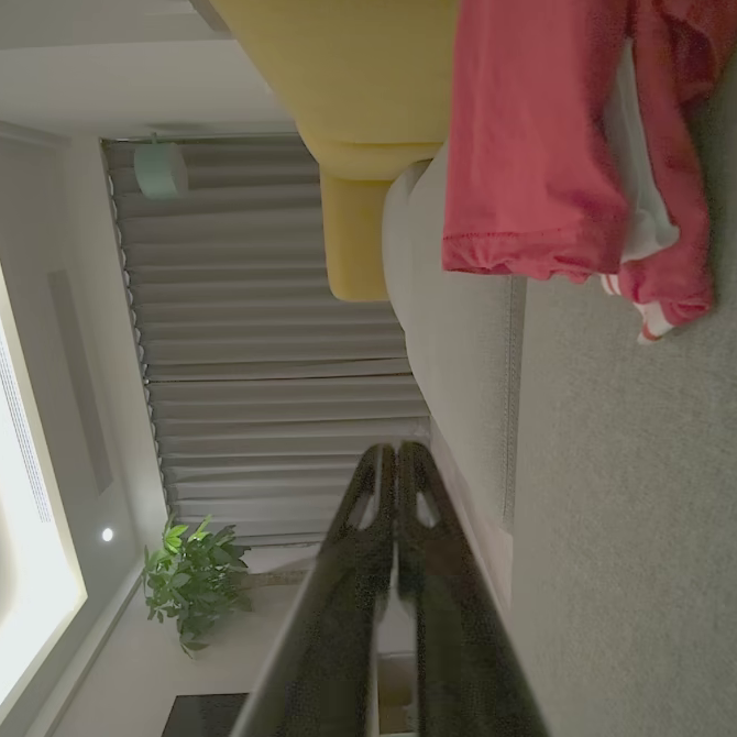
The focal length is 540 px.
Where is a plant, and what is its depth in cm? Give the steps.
Pixel: (193, 578)
Opposite edges: (148, 617), (237, 546)
Size in pixels = √((237 - 148)² + (617 - 546)²) = 114 px
True size ≈ 71.1 cm
Depth = focal length × true size / size in pixels = 540 × 71.1 / 114 = 336.8 cm
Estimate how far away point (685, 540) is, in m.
0.185
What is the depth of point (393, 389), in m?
3.908
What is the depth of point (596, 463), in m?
0.251
